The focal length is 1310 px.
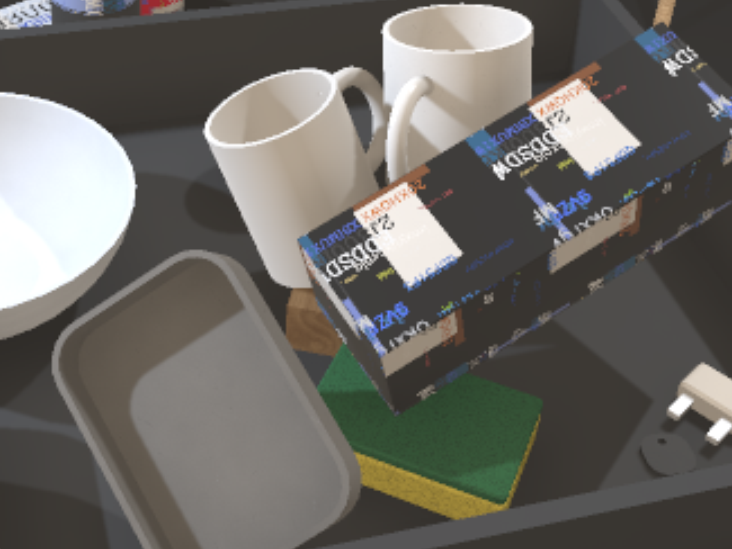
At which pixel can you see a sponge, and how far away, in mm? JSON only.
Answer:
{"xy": [435, 439], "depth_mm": 614}

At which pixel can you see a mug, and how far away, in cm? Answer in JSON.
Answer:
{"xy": [449, 79], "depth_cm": 63.7}

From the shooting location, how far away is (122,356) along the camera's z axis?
58.9 cm

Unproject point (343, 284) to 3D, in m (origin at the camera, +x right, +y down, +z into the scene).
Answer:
(-0.010, 0.004, 0.581)

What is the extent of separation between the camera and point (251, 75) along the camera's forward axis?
2.689 ft

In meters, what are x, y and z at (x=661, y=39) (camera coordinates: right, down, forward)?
(0.140, -0.112, 0.624)

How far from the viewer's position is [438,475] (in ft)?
1.97

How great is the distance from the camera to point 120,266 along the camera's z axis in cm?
72.1

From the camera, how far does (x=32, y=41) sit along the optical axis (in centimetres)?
75.5

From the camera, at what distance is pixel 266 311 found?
0.57 meters

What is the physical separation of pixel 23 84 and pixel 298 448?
0.33 metres

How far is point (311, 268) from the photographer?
0.60 metres

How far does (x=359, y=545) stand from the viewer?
0.51 meters
